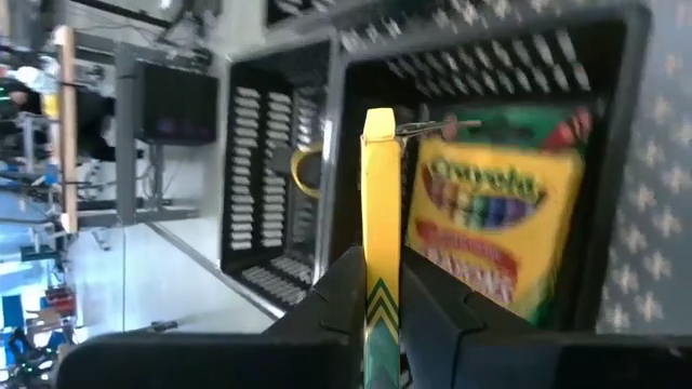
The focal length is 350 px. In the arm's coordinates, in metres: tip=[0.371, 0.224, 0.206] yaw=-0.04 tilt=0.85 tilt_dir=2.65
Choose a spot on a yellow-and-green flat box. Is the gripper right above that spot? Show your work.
Yellow-and-green flat box: pixel (380, 195)
Spot straight below the gripper: (470, 240)
Error right in the picture ≈ 0.012 m (measured in the arm's xy plane; from this camera angle, the point appears left of the landing spot)
Error up in the picture ≈ 0.021 m
Picture right, in the arm's axes = (cos(yaw), sin(yaw)) = (cos(-0.04), sin(-0.04)) = (0.999, -0.040)
Picture up, in the arm's axes = (-sin(yaw), cos(yaw)) = (0.040, 0.999)
Move = error right · picture right + error up · picture up = 0.012 · (0.999, -0.040) + 0.021 · (0.040, 0.999) = (0.013, 0.020) m
Target = tip + move = (0.371, 0.224) + (0.013, 0.020) = (0.384, 0.244) m
Distance to move = √(0.013² + 0.020²) = 0.024 m
Lined up (within 0.02 m)? 0.024 ≥ 0.02, so no
